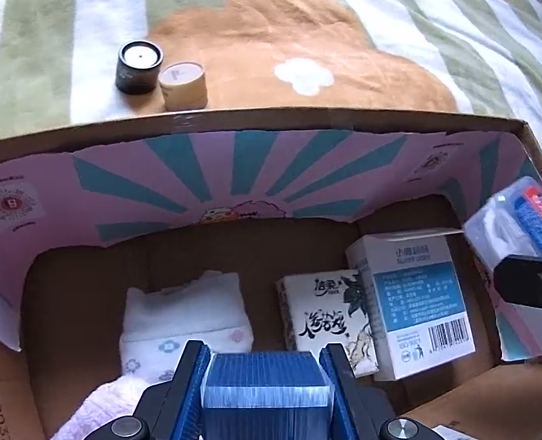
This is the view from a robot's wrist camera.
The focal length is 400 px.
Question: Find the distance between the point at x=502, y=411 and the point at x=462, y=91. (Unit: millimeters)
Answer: 298 mm

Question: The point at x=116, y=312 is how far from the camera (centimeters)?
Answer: 21.4 cm

